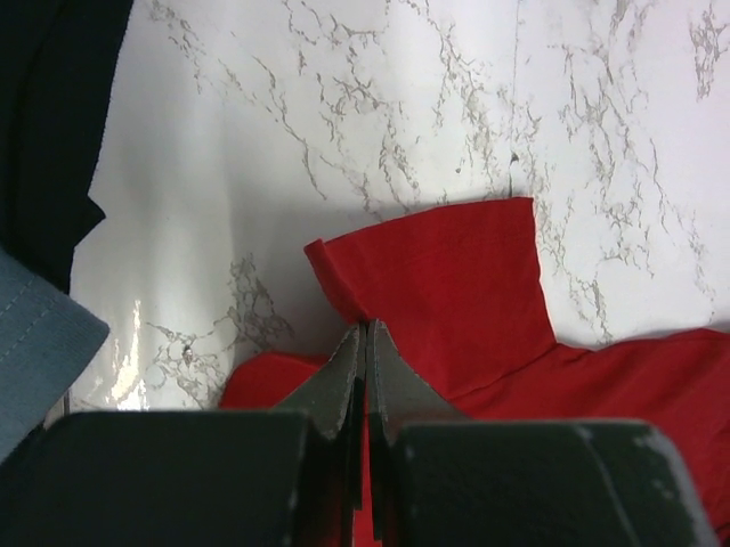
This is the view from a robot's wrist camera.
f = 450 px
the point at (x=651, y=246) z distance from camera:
30.9 centimetres
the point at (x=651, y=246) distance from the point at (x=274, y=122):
26.7 centimetres
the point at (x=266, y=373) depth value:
22.5 centimetres
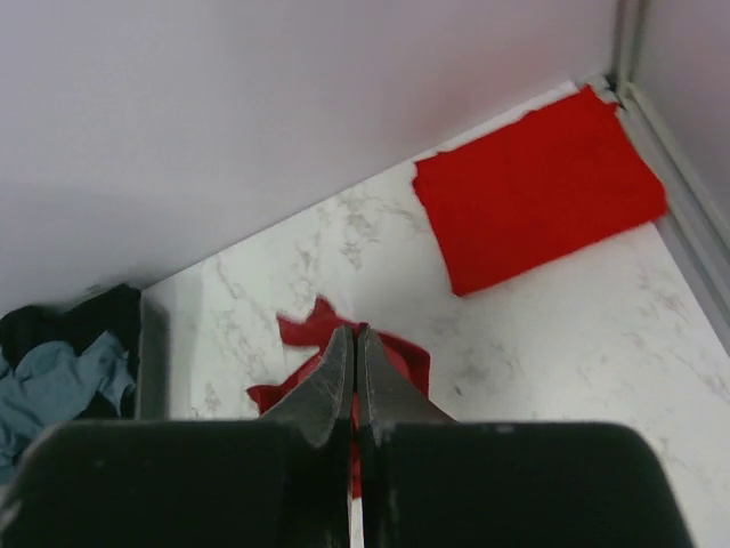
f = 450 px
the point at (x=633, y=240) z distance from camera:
51.4 centimetres
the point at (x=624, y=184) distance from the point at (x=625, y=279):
10.7 centimetres
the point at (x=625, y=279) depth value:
50.6 centimetres
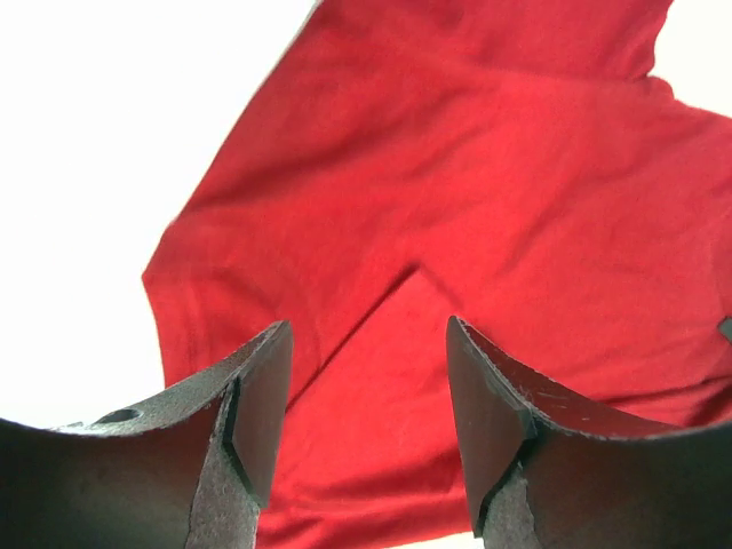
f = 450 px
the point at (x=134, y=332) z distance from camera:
23.8 centimetres
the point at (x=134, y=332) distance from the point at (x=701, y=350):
47.4 centimetres
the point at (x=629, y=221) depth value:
33.1 centimetres
